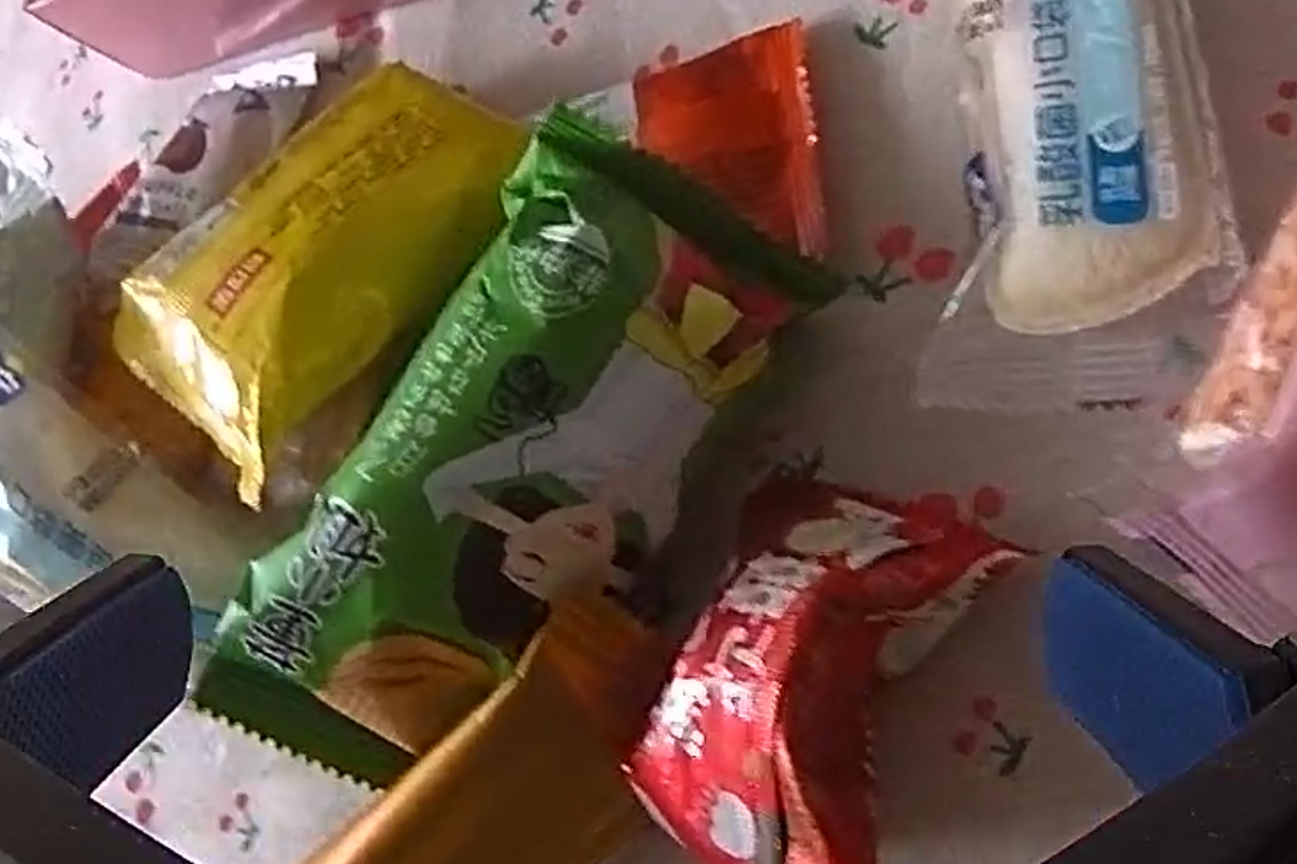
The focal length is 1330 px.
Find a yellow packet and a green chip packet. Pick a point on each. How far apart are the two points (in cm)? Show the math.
Yellow packet: pixel (314, 263), depth: about 22.3 cm
Green chip packet: pixel (511, 421), depth: about 18.9 cm
Difference across the image: about 4.3 cm
Depth difference = 22.3 - 18.9 = 3.4 cm
Straight-line distance = sqrt(difference across the image^2 + depth difference^2) = sqrt(4.3^2 + 3.4^2) = 5.5 cm
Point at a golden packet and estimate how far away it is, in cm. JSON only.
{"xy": [478, 795], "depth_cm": 19.0}
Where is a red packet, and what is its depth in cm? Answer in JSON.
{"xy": [795, 691], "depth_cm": 16.9}
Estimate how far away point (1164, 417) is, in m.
0.187
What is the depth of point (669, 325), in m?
0.191
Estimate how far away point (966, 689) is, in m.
0.188
